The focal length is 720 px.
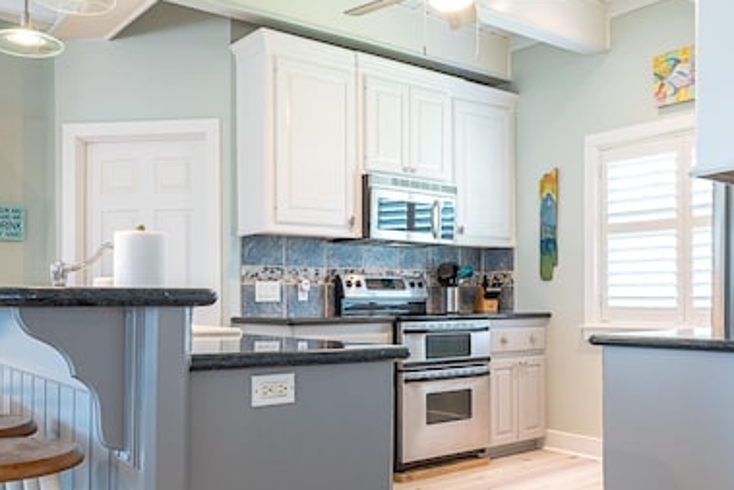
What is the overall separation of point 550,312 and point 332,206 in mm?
1802

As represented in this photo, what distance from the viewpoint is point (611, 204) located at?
189 inches

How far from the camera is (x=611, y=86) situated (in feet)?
15.9

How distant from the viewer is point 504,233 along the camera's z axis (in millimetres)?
5322

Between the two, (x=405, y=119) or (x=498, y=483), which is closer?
(x=498, y=483)

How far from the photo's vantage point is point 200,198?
4.31m

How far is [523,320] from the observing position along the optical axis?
16.0 ft

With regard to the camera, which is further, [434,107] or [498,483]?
[434,107]

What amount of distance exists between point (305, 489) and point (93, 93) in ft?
11.1

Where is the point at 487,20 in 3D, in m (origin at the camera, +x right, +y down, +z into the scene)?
(0.72, -1.34, 4.42)

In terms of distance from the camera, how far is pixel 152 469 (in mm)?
1376

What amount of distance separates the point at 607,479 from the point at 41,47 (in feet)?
8.83

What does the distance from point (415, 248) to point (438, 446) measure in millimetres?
1577

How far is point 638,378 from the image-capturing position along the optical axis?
7.31 feet

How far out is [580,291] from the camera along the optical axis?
16.1 ft

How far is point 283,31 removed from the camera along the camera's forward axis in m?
4.50

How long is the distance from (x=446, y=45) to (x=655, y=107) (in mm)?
1441

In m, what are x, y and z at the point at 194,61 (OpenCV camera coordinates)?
(-1.03, -1.09, 4.35)

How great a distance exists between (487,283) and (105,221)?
2.83 metres

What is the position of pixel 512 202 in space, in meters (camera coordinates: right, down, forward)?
(1.08, -0.31, 5.39)
